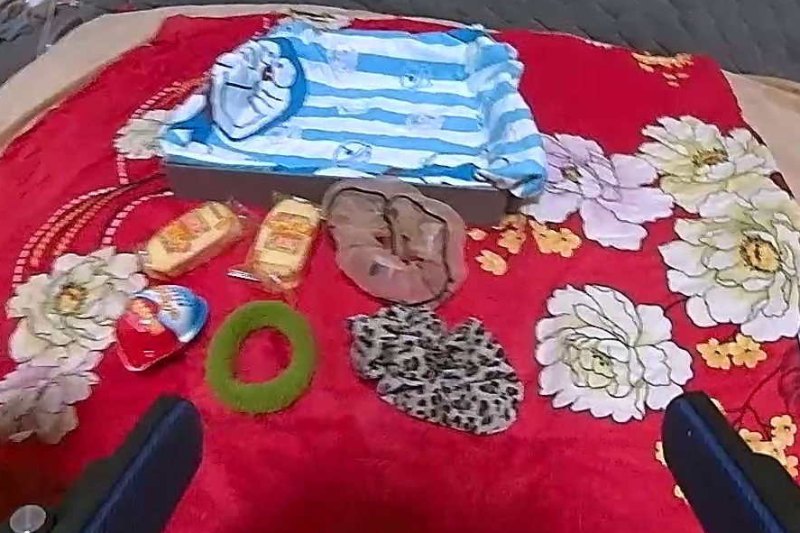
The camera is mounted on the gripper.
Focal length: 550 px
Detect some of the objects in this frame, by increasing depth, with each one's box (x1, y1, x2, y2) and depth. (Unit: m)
green hair tie: [206, 300, 316, 415], 0.314 m
leopard print scrunchie: [348, 305, 522, 435], 0.318 m
pink sheer scrunchie: [322, 179, 465, 306], 0.392 m
yellow packaged snack: [231, 198, 322, 292], 0.394 m
yellow packaged snack: [142, 202, 244, 280], 0.408 m

